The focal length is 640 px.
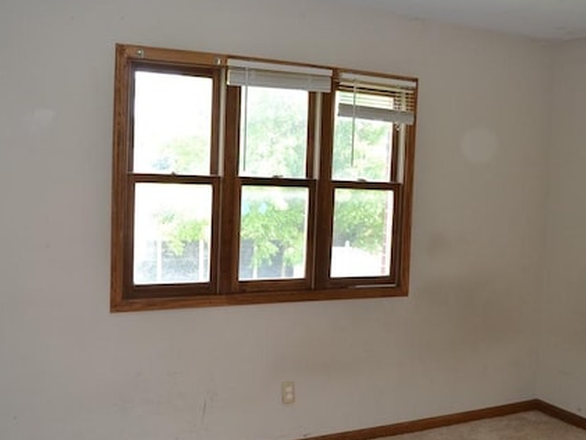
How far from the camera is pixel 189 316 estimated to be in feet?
10.6

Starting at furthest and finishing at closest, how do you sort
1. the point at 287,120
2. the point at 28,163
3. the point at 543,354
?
the point at 543,354
the point at 287,120
the point at 28,163

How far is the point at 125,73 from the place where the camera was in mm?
3000

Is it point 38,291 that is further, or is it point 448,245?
point 448,245

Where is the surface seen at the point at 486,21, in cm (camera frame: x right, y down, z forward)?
(112, -114, 371)

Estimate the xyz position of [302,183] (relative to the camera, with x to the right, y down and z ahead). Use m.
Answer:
(0.05, -0.20, 3.46)

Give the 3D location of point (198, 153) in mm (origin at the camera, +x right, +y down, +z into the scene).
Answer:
(-473, -330, 3244)

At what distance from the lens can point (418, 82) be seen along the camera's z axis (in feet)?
12.2

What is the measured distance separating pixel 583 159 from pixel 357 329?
181cm

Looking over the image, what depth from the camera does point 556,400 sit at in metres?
4.18

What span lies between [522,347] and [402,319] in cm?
102

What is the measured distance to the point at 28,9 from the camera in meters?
2.84

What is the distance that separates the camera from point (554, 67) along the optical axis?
165 inches

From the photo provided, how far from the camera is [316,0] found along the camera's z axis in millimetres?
3392

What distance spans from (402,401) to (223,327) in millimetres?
1251

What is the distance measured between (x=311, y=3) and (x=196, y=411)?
218 cm

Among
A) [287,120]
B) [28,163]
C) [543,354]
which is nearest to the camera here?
[28,163]

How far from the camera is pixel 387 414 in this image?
12.3ft

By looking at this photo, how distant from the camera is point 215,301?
326 centimetres

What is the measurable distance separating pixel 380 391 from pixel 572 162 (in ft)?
6.25

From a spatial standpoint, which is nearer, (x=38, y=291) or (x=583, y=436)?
(x=38, y=291)

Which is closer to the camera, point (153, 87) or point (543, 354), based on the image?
point (153, 87)

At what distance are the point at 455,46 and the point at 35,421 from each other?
9.93ft
